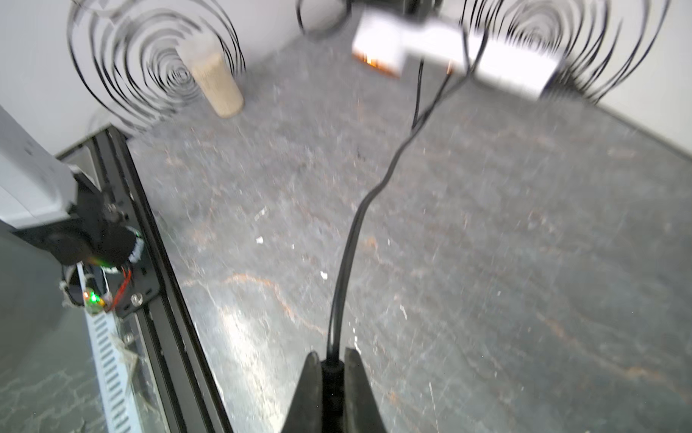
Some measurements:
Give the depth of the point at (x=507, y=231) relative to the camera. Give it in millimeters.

About 372 mm

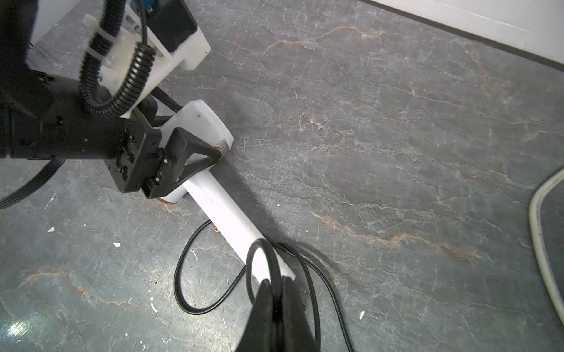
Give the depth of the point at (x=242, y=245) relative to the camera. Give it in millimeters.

About 214 mm

